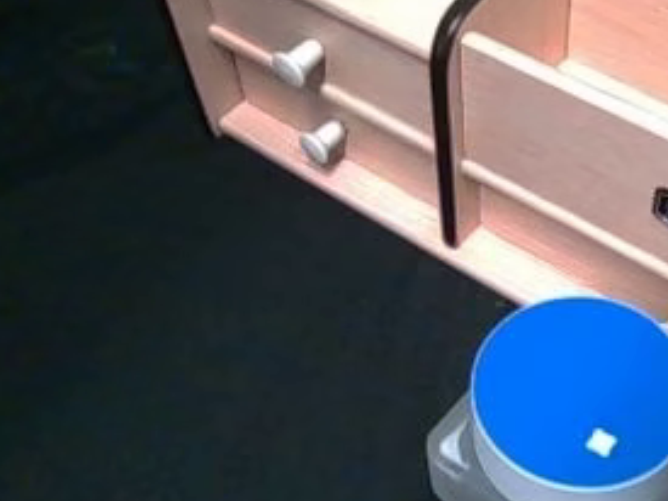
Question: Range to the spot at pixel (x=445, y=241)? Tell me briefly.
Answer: 31.4 cm, roughly.

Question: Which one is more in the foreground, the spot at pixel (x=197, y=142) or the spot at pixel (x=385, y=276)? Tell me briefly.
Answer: I'd say the spot at pixel (x=385, y=276).

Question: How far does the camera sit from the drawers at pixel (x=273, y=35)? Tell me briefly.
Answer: It's roughly 31.6 cm from the lens.

